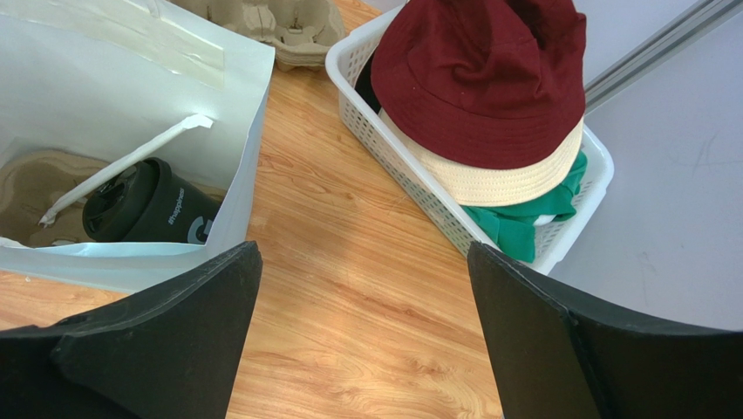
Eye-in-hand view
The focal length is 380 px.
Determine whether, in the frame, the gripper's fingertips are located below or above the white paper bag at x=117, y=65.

below

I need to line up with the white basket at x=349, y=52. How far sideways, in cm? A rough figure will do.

2 centimeters left

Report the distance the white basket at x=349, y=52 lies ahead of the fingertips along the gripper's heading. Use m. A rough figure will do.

0.33 meters

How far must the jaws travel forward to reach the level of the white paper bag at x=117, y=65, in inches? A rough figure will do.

5 inches

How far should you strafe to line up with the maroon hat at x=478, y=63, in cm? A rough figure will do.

11 centimeters right

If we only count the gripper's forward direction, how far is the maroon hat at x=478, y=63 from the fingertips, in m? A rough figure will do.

0.25 meters

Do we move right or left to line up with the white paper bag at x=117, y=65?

left

